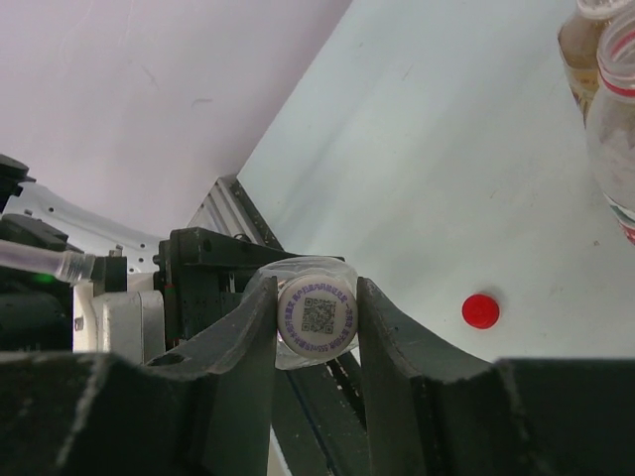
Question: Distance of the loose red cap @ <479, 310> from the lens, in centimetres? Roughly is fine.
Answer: 36 cm.

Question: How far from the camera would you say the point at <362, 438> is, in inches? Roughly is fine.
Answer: 16 in.

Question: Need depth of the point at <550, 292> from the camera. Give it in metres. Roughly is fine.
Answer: 0.33 m.

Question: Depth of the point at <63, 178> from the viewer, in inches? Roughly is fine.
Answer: 27 in.

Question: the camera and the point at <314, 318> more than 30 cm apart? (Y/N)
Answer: N.

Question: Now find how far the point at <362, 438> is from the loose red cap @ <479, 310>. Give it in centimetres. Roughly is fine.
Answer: 18 cm.

